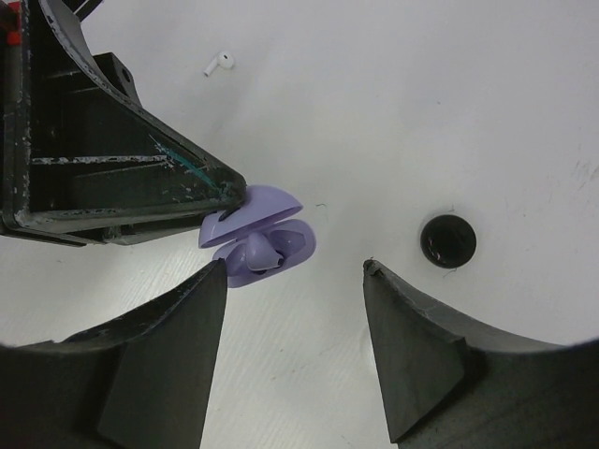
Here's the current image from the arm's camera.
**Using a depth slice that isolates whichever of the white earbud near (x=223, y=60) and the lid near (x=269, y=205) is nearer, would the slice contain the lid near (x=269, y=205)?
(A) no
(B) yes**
B

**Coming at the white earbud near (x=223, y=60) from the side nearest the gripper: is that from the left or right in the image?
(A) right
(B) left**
A

